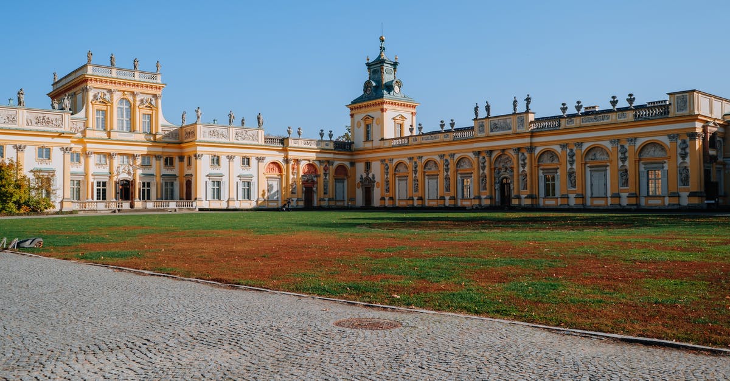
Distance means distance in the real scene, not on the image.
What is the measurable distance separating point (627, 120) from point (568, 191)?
6.97 metres

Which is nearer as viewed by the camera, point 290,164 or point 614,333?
point 614,333

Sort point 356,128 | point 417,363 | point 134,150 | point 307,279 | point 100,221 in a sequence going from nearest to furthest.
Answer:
1. point 417,363
2. point 307,279
3. point 100,221
4. point 134,150
5. point 356,128

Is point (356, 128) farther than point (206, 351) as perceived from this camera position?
Yes

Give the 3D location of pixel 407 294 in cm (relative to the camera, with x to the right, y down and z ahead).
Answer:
(67, 164, 977)

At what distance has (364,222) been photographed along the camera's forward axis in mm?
32875

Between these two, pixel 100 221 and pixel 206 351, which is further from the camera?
pixel 100 221

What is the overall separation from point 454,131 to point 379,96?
408 inches

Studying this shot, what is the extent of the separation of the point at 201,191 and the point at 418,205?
20591 mm

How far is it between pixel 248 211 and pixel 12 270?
44528 mm

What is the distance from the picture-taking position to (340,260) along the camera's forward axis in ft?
47.2

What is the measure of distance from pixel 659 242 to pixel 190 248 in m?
13.4

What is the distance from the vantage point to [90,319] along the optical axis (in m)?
8.15

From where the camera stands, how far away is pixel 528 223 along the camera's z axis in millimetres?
28719

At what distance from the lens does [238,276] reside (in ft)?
39.8

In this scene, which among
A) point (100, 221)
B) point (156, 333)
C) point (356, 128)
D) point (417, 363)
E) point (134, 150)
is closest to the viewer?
point (417, 363)

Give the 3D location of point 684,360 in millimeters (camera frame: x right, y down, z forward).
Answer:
(3142, 1671, 6113)

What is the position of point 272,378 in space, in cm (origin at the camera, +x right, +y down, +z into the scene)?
(-84, 171, 565)

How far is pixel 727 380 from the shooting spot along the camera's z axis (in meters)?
5.45

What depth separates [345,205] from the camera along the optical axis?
219ft

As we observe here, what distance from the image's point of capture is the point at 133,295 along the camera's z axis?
10047mm

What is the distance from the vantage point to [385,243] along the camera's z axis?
18.6 m

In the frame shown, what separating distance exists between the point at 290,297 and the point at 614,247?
33.1 ft
